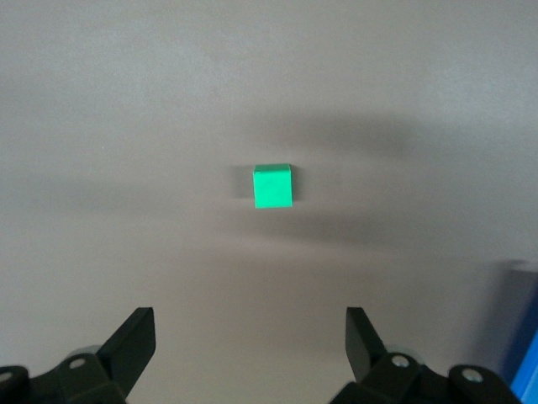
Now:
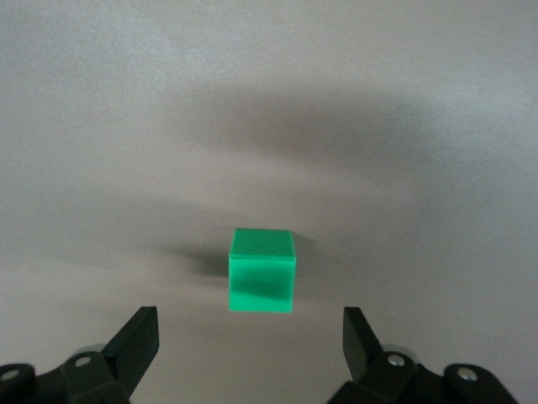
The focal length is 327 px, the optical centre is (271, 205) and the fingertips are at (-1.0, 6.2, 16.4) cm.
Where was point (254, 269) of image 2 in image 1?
[268, 178]
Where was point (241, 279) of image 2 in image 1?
[261, 186]
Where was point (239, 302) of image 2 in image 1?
[263, 202]
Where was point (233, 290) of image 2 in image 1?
[257, 194]
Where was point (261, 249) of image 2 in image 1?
[272, 170]
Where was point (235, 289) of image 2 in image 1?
[258, 193]
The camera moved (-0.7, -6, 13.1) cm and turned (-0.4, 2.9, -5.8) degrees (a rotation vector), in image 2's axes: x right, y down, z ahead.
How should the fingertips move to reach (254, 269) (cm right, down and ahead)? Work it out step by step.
Same point in image 1: (268, 178)
Lens distortion: small
With the camera's turn undone = (268, 178) rotated by (0.4, -2.9, 5.8) degrees = (254, 175)
Disparity in y = 175 - 269 = -94 px
Pixels from centre = 175 - 205 = -30 px
Depth = (focal length × move down - pixels from centre × move ahead) / disparity = (327 × (-6) - (-30) × 13.1) / (-94) = (-1962 - (-393)) / (-94) = -1569 / (-94) = 16.7 cm
Right of the camera = (x - centre x) × depth / focal length = (254 - 271) × 16.7 / 327 = -0.9 cm
Down from the camera = (y - centre y) × depth / focal length = (269 - 205) × 16.7 / 327 = 3.3 cm
Offset = (right, down, depth) - fingertips = (-0.9, 3.3, 16.7) - (-1.0, 6.2, 16.4) = (0.1, -2.9, 0.3) cm
Would closing now pinch that exact spot? no
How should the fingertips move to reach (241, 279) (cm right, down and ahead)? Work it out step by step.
Same point in image 1: (261, 186)
Lens distortion: small
With the camera's turn undone = (261, 186) rotated by (0.4, -2.9, 5.8) degrees = (247, 182)
Disparity in y = 182 - 279 = -97 px
Pixels from centre = 182 - 205 = -23 px
Depth = (focal length × move down - pixels from centre × move ahead) / disparity = (327 × (-6) - (-23) × 13.1) / (-97) = (-1962 - (-301.3)) / (-97) = -1660.7 / (-97) = 17.1 cm
Right of the camera = (x - centre x) × depth / focal length = (241 - 271) × 17.1 / 327 = -1.6 cm
Down from the camera = (y - centre y) × depth / focal length = (279 - 205) × 17.1 / 327 = 3.9 cm
Offset = (right, down, depth) - fingertips = (-1.6, 3.9, 17.1) - (-1.0, 6.2, 16.4) = (-0.6, -2.3, 0.7) cm
Would closing now pinch that exact spot? no
